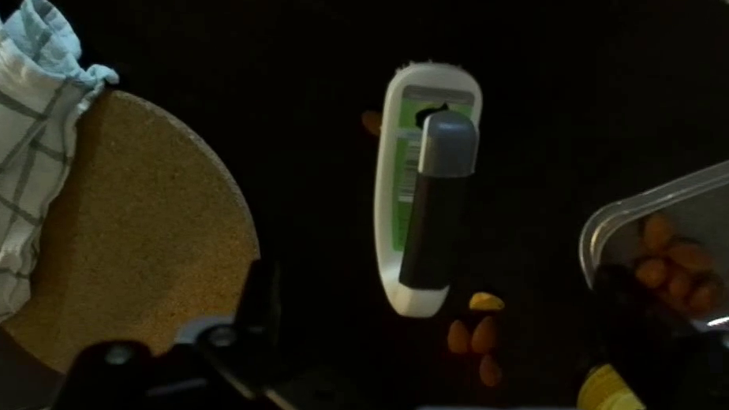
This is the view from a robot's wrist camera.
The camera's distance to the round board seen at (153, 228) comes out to 298 millimeters.
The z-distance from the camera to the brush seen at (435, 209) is 210 millimeters.
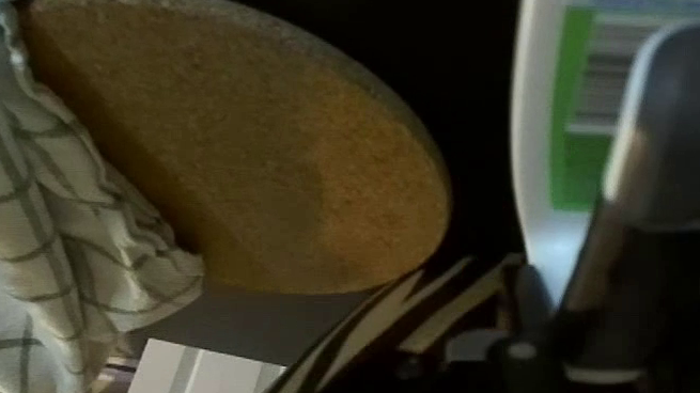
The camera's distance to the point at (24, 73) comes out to 259 millimeters.
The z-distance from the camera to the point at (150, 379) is 1331 millimeters.
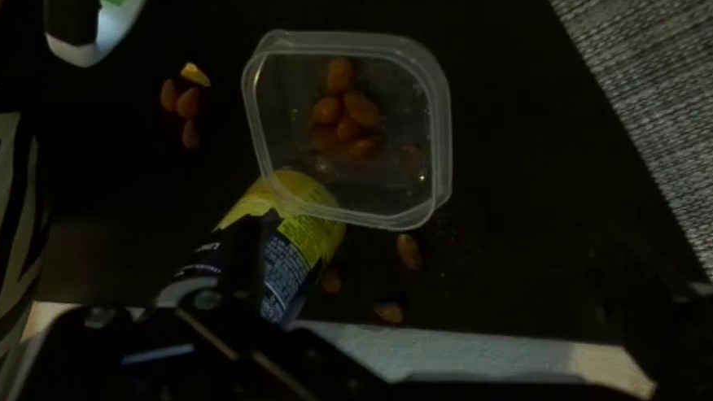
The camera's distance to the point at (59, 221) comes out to 433 millimeters.
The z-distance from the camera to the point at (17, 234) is 332 millimeters.
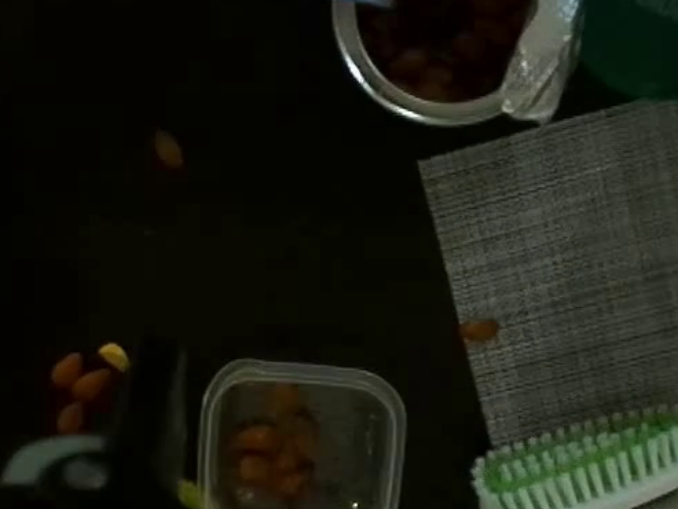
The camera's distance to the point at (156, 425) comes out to 128 millimeters.
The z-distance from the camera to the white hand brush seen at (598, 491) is 442 millimeters.
